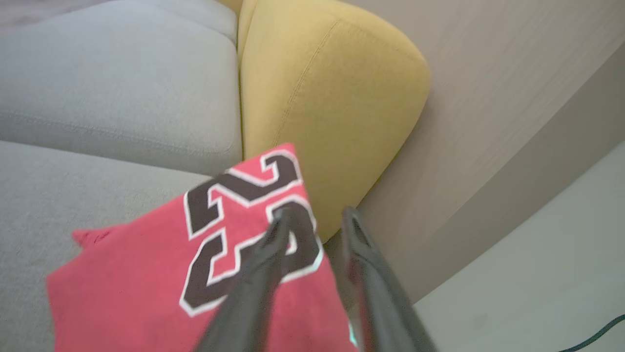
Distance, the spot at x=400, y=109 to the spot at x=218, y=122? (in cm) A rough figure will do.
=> roughly 43cm
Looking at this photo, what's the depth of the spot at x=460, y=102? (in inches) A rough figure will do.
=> roughly 17in
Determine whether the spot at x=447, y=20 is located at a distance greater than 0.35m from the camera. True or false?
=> true
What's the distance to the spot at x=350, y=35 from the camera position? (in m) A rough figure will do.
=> roughly 0.39m
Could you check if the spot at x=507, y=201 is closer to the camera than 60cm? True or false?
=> true
